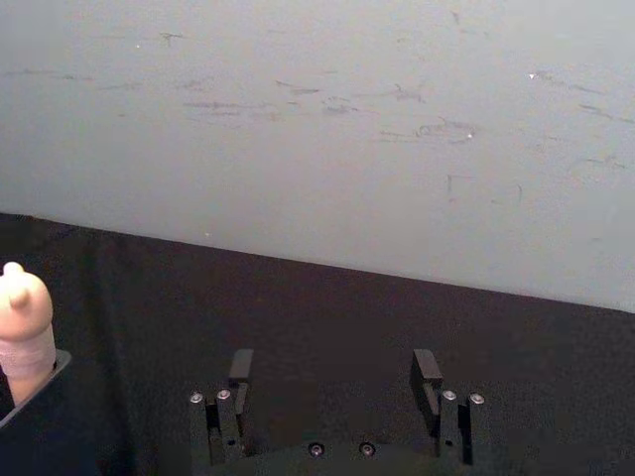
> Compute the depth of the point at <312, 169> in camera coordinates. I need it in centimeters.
about 38.7 cm
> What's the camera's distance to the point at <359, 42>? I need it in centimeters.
about 32.3 cm
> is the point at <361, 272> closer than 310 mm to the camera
no
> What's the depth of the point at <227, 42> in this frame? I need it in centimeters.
about 34.7 cm
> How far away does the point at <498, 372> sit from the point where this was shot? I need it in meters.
about 0.303 m
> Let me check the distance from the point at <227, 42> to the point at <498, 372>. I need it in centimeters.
about 35.9 cm
